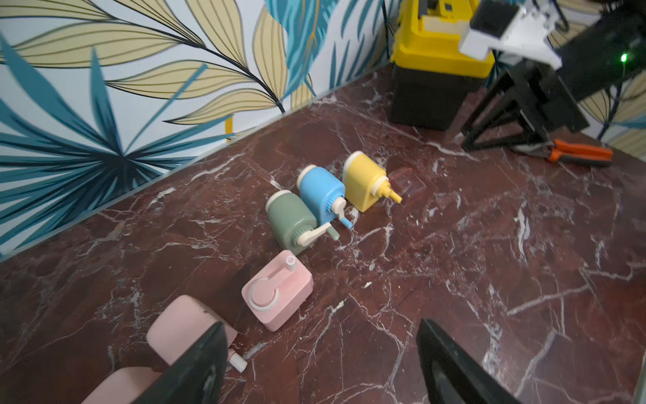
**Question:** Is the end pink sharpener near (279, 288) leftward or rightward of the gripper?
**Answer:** left

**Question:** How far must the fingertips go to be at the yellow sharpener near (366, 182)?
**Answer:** 285 mm

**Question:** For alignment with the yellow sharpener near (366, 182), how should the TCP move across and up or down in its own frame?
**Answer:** 71 mm right / 51 mm down

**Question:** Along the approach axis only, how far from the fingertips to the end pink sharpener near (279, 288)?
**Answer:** 137 mm

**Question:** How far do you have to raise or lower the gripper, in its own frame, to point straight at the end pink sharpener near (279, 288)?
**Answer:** 124 mm down

